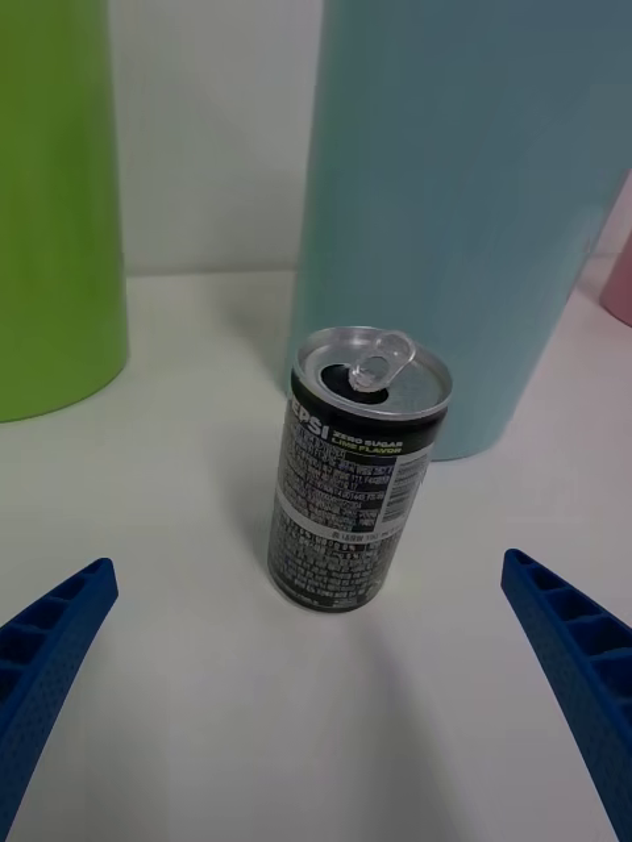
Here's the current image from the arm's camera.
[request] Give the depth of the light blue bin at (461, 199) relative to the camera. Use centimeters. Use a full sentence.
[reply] The depth of the light blue bin at (461, 199) is 21.1 cm.
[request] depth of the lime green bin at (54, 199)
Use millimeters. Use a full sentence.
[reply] The estimated depth of the lime green bin at (54, 199) from the camera is 233 mm.
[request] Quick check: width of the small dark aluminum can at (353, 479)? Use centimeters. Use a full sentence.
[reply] A grasp on the small dark aluminum can at (353, 479) requires a jaw opening of about 5.0 cm.
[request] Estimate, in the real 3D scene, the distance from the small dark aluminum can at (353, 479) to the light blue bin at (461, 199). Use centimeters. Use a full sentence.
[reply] The 3D distance between the small dark aluminum can at (353, 479) and the light blue bin at (461, 199) comes to 12.9 cm.
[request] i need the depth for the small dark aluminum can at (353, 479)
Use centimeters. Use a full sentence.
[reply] Measured from the camera, the small dark aluminum can at (353, 479) is 16.1 cm away.
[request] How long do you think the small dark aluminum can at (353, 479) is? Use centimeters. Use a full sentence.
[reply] From one end to the other, the small dark aluminum can at (353, 479) is roughly 11.1 cm.
